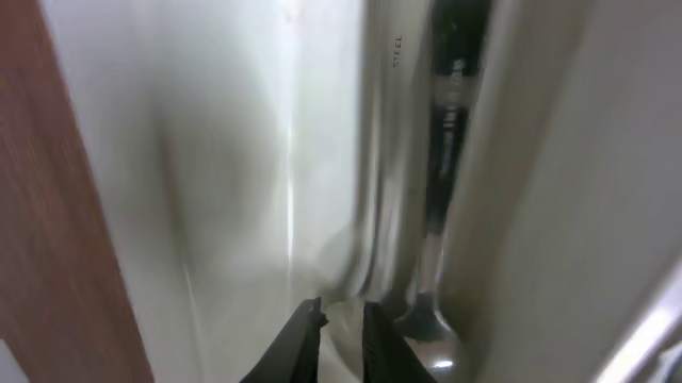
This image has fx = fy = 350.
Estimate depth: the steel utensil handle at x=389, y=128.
4.1 in
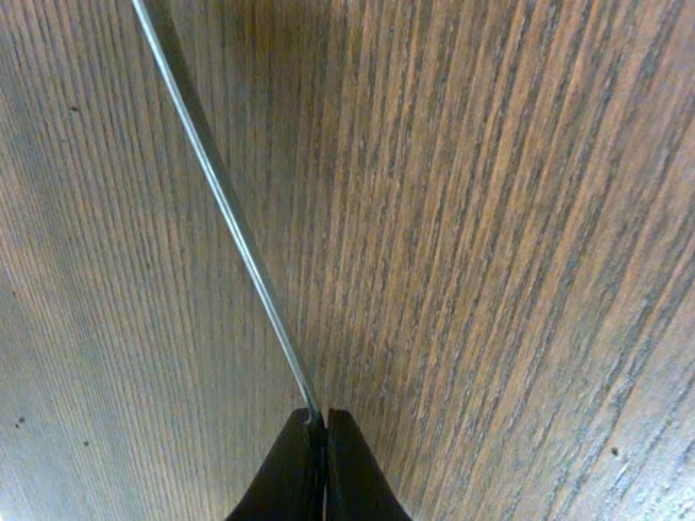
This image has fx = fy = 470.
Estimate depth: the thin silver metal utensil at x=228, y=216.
3.8 in
